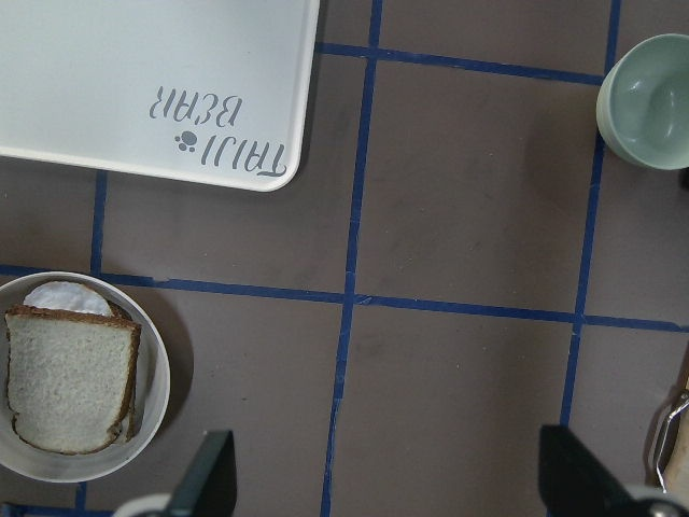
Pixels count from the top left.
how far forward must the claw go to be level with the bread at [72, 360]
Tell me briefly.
Approx. 286 millimeters.
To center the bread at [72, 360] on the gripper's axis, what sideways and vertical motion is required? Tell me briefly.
Go 261 millimeters to the left and 60 millimeters down.
